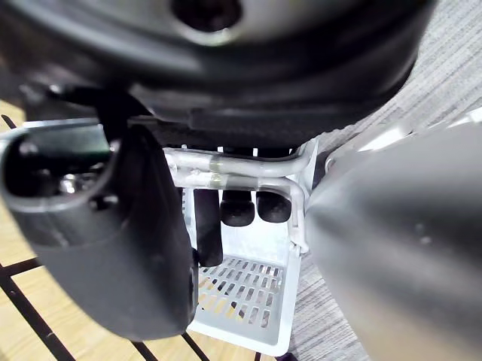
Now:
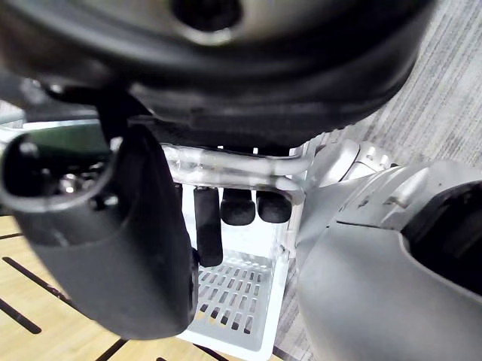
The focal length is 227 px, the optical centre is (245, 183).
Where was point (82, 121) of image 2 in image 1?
moved
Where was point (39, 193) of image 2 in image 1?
on the gripper
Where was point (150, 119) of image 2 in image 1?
on the gripper
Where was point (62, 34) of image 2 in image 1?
on the gripper
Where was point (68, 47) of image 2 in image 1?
on the gripper
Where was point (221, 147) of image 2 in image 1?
moved
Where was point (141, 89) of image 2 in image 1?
on the gripper
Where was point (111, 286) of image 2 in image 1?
on the gripper
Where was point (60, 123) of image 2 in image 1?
moved
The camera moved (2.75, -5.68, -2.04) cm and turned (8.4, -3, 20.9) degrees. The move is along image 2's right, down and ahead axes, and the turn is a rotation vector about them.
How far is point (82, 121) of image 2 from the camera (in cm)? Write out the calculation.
In image 1: it moved, so can't triangulate
Depth by eye ≈ 4.8 cm
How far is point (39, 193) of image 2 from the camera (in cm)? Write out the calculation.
In image 1: it moves with the camera, so can't triangulate
Depth by eye ≈ 4.5 cm
